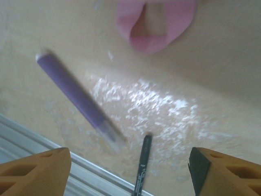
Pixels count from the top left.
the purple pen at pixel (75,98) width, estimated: 0.02 m
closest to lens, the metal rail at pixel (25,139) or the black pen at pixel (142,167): the black pen
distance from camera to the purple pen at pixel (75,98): 0.17 m
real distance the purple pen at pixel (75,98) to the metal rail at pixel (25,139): 0.13 m
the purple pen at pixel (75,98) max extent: 0.14 m
